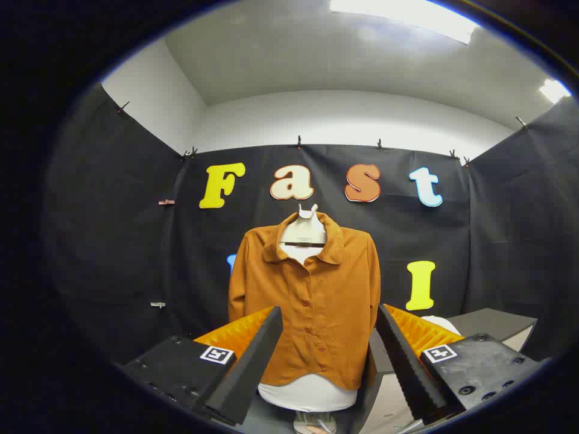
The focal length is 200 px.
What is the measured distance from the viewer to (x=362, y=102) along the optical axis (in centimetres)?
159.7

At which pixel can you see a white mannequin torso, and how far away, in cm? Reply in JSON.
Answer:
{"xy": [304, 232], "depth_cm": 56.7}

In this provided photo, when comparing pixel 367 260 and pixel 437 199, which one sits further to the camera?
pixel 437 199

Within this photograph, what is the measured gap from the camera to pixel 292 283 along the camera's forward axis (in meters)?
0.507

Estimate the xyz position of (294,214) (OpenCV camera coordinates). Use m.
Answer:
(0.015, -0.010, 0.599)

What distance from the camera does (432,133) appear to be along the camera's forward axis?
137.9cm

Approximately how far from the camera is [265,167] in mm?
1134

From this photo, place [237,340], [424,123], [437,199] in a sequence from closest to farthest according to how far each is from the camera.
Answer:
1. [237,340]
2. [437,199]
3. [424,123]

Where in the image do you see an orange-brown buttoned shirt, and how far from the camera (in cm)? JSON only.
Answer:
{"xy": [309, 301], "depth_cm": 48.1}

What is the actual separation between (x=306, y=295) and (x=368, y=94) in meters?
2.266

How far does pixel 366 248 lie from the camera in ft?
1.724

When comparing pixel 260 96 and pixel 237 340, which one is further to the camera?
pixel 260 96

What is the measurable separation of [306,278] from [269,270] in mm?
105

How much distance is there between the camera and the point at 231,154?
121.9cm

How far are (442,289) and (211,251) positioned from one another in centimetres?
130.9

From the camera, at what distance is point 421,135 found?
1381mm

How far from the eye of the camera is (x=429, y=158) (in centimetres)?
101.6

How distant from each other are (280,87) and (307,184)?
1.637m

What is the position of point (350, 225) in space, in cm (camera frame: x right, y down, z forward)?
(30.6, 4.7, 96.7)
